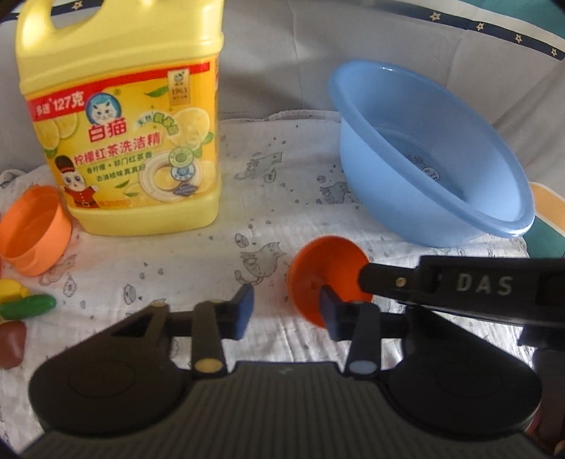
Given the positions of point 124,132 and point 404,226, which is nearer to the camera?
point 124,132

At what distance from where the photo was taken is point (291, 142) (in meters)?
0.288

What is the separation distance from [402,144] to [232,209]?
266 mm

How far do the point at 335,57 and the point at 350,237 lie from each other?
23.2 cm

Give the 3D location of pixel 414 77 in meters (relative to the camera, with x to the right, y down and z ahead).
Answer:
(0.176, -0.204, 0.284)

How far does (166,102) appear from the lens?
0.131m

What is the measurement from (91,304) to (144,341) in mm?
153

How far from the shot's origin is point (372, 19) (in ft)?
0.768

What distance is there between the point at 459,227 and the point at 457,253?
0.253 feet

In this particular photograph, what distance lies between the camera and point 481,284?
0.066 m

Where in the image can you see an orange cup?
[34,230]

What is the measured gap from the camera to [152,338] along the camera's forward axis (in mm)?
70

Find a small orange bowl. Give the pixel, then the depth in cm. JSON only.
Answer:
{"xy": [320, 274], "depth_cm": 16.6}

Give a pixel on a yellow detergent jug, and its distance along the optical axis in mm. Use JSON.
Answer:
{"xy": [120, 120], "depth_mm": 128}

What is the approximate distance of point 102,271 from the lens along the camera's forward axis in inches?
7.14

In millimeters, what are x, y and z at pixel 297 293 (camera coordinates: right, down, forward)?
(8, 42, 163)

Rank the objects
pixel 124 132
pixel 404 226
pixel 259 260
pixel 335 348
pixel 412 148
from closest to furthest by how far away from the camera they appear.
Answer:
pixel 124 132
pixel 335 348
pixel 259 260
pixel 404 226
pixel 412 148

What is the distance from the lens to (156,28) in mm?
95

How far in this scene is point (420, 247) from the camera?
0.246 m

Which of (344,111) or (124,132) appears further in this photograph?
(344,111)
